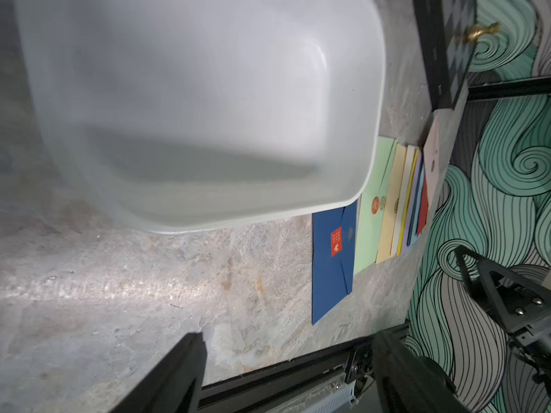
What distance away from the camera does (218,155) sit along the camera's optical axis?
0.631 ft

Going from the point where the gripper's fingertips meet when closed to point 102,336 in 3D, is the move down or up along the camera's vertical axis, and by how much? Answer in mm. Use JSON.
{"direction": "down", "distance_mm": 31}

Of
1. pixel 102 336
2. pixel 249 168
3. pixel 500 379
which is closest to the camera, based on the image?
pixel 102 336

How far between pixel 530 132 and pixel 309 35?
0.81 m

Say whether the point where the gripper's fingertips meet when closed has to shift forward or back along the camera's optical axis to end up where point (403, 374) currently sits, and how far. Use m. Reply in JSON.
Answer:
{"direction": "back", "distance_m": 0.025}

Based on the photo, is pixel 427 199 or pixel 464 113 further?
pixel 464 113

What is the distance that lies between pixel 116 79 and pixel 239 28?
97 mm

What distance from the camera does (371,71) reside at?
21.8 cm

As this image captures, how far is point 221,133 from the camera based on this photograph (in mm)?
191

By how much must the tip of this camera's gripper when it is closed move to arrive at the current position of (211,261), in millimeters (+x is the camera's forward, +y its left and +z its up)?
(113, 62, 6)

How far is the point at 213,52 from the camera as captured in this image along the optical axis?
175 mm

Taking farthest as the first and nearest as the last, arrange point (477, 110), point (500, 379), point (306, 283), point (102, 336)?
point (477, 110) → point (500, 379) → point (306, 283) → point (102, 336)

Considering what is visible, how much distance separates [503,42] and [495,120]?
19.5 centimetres

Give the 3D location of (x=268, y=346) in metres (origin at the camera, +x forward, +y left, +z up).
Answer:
(0.280, 0.008, -0.160)

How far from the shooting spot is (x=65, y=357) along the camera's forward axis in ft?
0.50

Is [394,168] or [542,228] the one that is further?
[542,228]

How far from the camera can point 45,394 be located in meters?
0.15

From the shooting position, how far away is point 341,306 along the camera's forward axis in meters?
0.39

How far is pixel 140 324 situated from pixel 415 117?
0.53 metres

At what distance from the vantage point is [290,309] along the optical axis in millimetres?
295

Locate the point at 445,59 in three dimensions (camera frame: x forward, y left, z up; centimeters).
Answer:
(40.4, -30.7, 24.9)

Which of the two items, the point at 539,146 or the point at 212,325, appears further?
the point at 539,146

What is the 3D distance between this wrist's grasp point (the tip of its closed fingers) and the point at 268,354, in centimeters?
22.5

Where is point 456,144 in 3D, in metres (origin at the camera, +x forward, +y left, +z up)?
(0.735, -0.600, 0.193)

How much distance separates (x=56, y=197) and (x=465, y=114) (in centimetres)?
99.4

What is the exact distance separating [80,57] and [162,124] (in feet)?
0.16

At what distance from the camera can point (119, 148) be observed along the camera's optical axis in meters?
0.15
